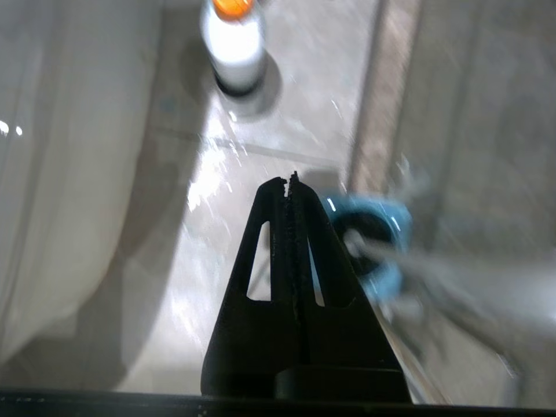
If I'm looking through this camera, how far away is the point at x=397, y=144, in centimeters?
Approx. 53.4 centimeters.
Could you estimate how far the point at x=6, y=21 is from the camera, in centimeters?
Approx. 16.0 centimeters.
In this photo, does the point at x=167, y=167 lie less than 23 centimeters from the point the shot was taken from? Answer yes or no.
No.
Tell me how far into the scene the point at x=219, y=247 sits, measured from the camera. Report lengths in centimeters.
Approx. 55.8 centimeters.
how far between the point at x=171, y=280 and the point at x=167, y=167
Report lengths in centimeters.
Approx. 17.1 centimeters.
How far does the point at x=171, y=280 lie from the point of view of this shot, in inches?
Approx. 21.8 inches.
